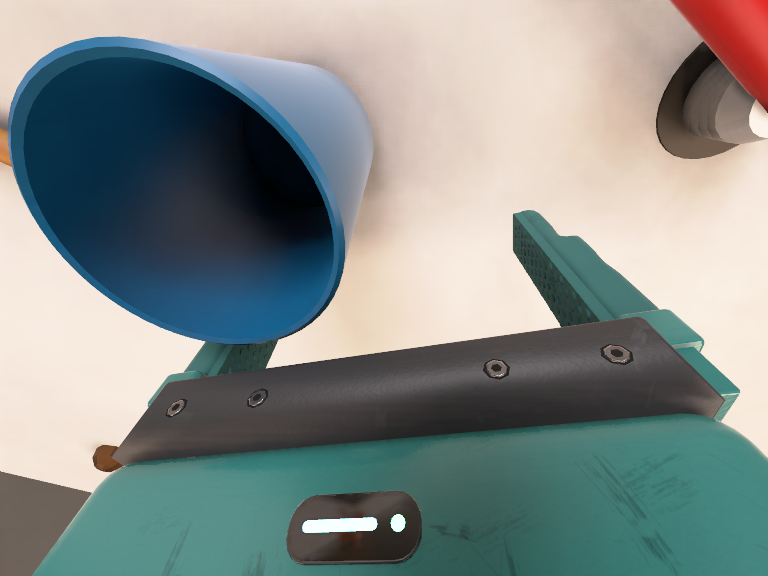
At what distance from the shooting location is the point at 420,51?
0.133m

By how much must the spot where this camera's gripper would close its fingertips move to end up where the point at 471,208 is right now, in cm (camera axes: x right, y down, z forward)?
(4.4, -2.9, 2.2)

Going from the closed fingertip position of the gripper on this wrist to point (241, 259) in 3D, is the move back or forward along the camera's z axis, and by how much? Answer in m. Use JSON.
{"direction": "back", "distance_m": 0.037}

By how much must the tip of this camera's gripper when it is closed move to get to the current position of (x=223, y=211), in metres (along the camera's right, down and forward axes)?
(-0.072, -0.015, -0.027)

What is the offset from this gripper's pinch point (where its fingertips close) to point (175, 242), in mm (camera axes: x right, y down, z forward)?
(-75, 1, -53)

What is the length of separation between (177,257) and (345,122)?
6.8 cm

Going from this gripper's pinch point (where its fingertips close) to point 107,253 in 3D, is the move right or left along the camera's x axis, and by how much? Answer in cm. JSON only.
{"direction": "left", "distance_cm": 7.8}

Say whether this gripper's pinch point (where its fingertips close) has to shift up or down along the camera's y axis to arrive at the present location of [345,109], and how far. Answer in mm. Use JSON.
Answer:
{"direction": "up", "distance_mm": 44}

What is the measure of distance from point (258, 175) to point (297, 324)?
11.2 centimetres

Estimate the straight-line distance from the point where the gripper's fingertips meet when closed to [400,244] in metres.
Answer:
0.038

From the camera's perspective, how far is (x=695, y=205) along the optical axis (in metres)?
0.167

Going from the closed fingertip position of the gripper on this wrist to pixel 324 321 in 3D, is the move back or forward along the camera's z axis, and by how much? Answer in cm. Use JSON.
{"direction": "forward", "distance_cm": 7.6}

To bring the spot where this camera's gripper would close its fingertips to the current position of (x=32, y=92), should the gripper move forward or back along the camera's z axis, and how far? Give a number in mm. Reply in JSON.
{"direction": "back", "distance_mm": 100}

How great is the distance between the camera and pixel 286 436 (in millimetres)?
57

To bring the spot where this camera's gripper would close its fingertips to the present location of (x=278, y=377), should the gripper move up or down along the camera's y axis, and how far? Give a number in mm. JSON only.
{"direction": "down", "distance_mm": 37}

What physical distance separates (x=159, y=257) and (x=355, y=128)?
0.247 ft

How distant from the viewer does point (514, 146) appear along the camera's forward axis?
15.4 cm

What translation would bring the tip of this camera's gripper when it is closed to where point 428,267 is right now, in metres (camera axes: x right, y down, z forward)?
(0.023, 0.003, 0.045)

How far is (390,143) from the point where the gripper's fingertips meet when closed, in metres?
0.058

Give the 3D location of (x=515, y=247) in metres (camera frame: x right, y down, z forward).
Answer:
(0.061, -0.019, 0.141)
